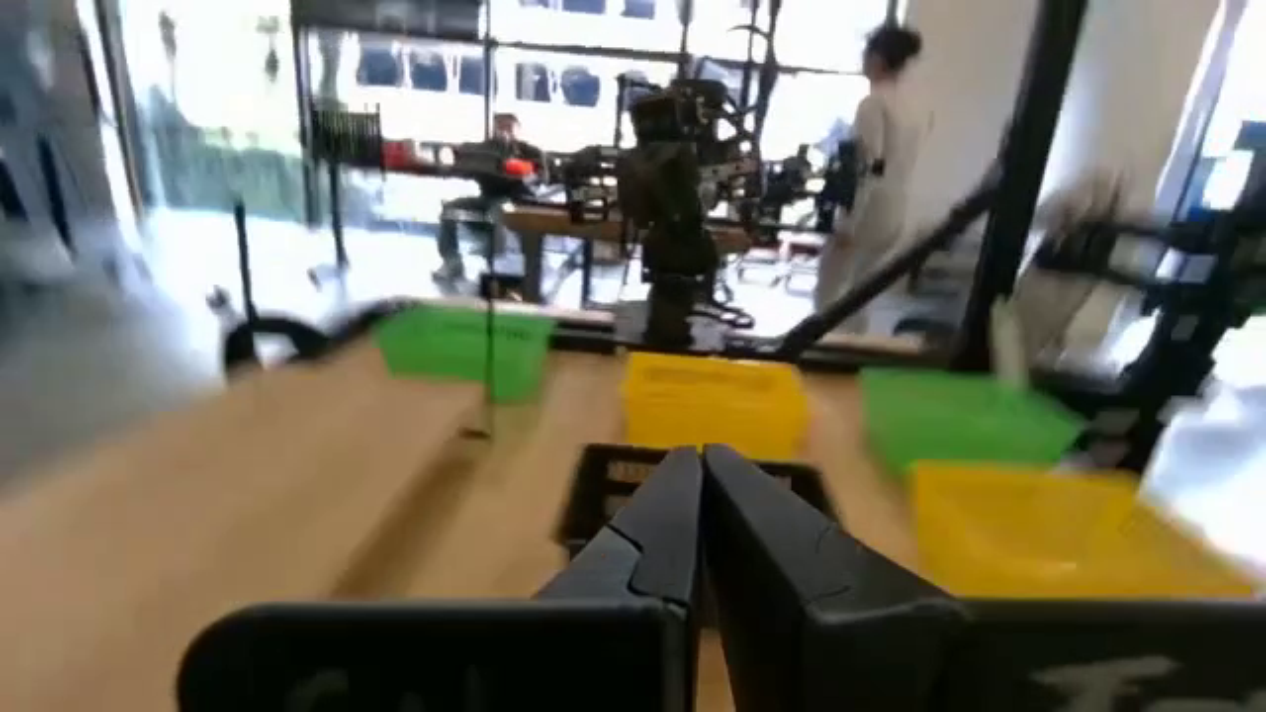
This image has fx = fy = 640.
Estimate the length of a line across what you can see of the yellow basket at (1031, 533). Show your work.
Actual span: about 17.3 cm
Edge pixels: (916, 528), (1196, 540)
Span in the image = sqrt((1196 - 916)^2 + (540 - 528)^2) = 280 px
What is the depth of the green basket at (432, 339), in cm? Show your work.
Actual span: about 15.8 cm
Edge pixels: (379, 344), (544, 362)
Span in the image = sqrt((544 - 379)^2 + (362 - 344)^2) = 166 px
Distance = focal length * actual span / span in the image = 640 * 15.8 / 166 = 60.9 cm
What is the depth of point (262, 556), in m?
0.31
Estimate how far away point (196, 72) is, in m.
3.61
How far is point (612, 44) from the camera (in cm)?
332.6
